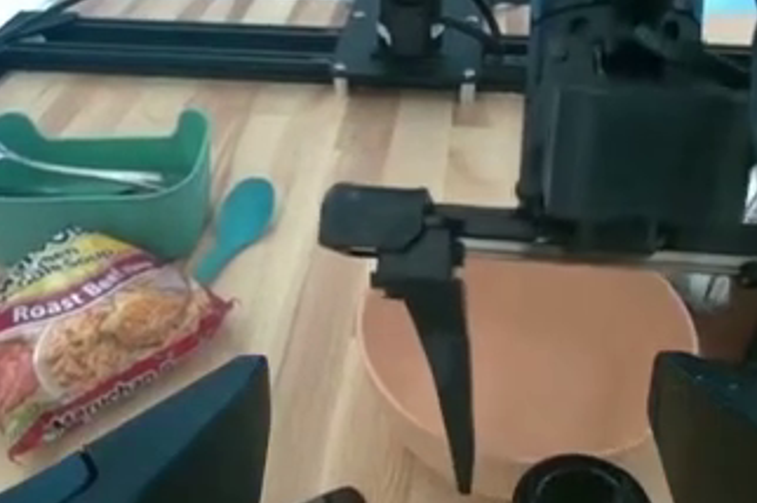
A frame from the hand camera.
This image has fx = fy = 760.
Drag the spoon near (245, 215) horizontally toward the nearest side edge of the frame. Which of its sides is at the back, right or left?
(a) right
(b) left
a

Relative to the teal container near (156, 222), is steering to the left a move toward or away from it?
(a) toward
(b) away from
a

To help someone find the spoon near (245, 215), should I tell them to look left of the red ramen packet near (62, 334) in the image?
(a) no
(b) yes
a

If each half of the frame held a separate inventory, which half's inventory, right or left, would contain the orange bowl near (574, 323)?
(a) right
(b) left
a

Suppose the orange bowl near (574, 323) moved straight down the image without any sideways drift. Would it end up in the left half of the frame?
(a) yes
(b) no
b

